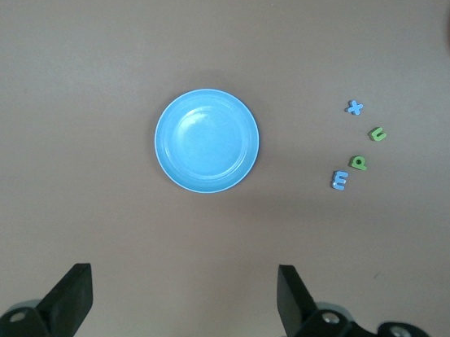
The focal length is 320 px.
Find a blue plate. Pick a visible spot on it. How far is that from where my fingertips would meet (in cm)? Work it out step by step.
Where the fingertips would meet: pixel (184, 283), depth ≈ 16.4 cm
Blue plate: pixel (206, 133), depth ≈ 61.9 cm
Ahead = object depth − fingertip depth = 61.9 − 16.4 = 45.5 cm
Right of the fingertips ≈ 1.4 cm
Down from the fingertips ≈ -12.1 cm
Straight-line distance = √(ahead² + right² + down²) = √(45.5² + 1.4² + (-12.1)²) = 47.1 cm
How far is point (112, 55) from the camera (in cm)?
60.0
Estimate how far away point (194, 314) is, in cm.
68.6
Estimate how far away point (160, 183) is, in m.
0.639
